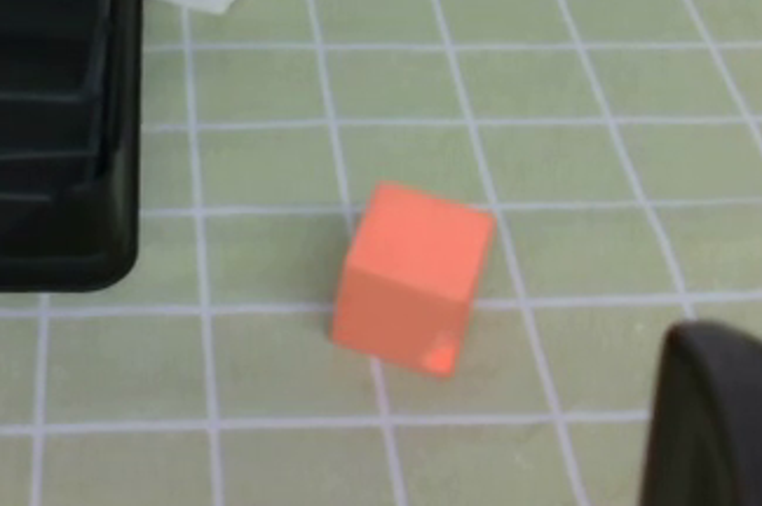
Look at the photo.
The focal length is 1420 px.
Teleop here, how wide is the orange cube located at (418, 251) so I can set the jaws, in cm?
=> 3.5
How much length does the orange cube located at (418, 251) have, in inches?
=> 2.0
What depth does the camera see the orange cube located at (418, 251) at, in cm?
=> 39.1
